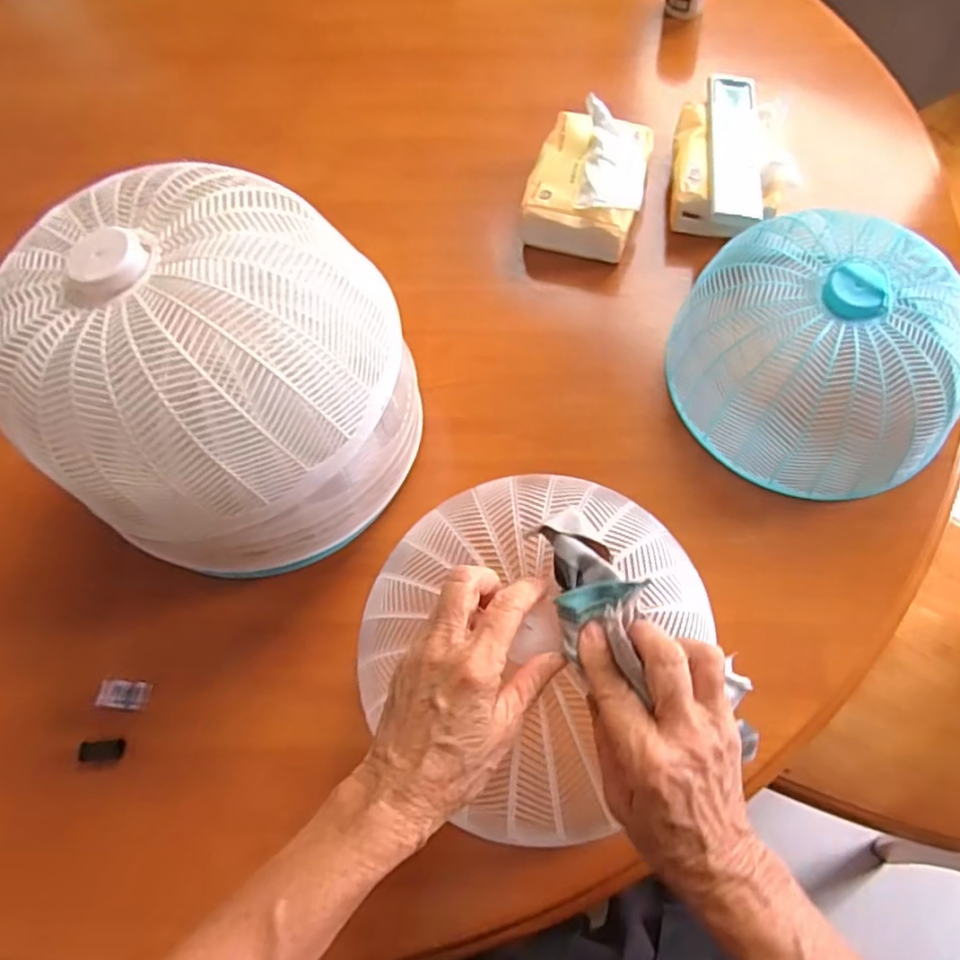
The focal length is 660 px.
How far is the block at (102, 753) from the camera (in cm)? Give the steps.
Edge pixels: (77, 754), (125, 750)
Real size across the line of sight ≈ 3.4 cm
Size in pixels = √((125 - 77)² + (754 - 750)²) = 48 px
Distance = focal length · real size / size in pixels = 660 · 3.4 / 48 = 46.8 cm
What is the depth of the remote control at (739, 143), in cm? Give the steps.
Edge pixels: (733, 76), (737, 228)
Real size across the line of sight ≈ 13.8 cm
Size in pixels = √((737 - 733)² + (228 - 76)²) = 152 px
Distance = focal length · real size / size in pixels = 660 · 13.8 / 152 = 59.9 cm
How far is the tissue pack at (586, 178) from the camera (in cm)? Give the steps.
Edge pixels: (594, 94), (535, 248)
Real size across the line of sight ≈ 15.2 cm
Size in pixels = √((594 - 535)² + (248 - 94)²) = 165 px
Distance = focal length · real size / size in pixels = 660 · 15.2 / 165 = 60.8 cm
